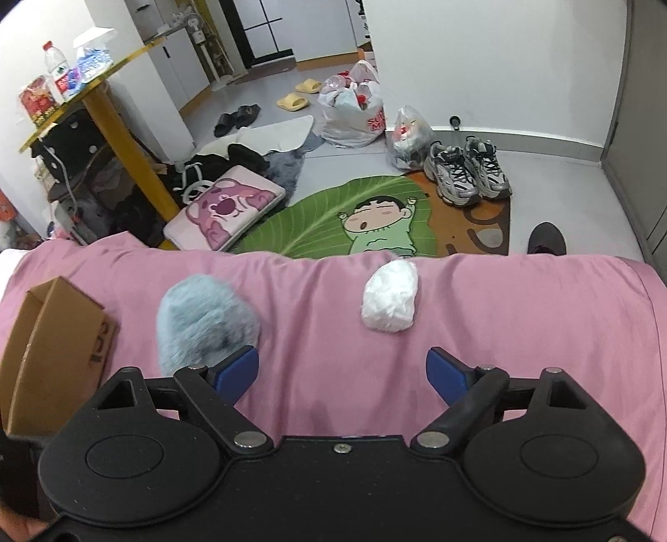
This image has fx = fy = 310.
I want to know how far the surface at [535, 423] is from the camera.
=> about 5.5 centimeters
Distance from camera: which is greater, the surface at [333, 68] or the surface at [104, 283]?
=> the surface at [333, 68]
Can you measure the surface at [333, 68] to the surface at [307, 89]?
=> about 47.2 centimeters
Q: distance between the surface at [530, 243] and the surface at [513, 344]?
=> about 69.7 centimeters
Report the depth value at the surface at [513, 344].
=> about 18.8 centimeters
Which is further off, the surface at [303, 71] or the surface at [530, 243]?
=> the surface at [303, 71]
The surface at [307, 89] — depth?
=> about 159.3 centimeters
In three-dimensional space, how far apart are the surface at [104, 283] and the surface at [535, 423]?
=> about 46.9 centimeters
